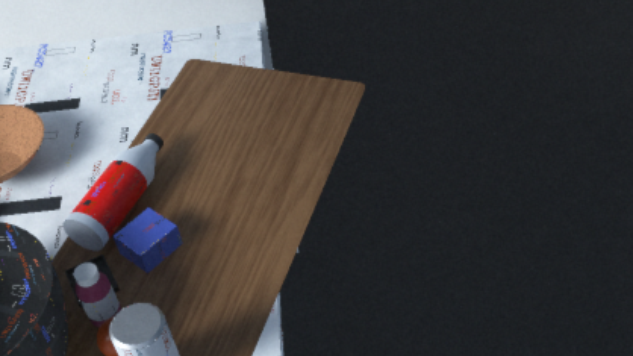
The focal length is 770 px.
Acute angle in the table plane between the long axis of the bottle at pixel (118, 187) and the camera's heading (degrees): 26
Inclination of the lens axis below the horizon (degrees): 45
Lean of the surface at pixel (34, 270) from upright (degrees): 11
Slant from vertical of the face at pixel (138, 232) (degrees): 90
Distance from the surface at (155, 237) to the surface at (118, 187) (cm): 10.8
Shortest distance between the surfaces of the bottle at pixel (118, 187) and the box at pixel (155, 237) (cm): 1.6
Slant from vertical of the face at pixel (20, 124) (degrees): 44
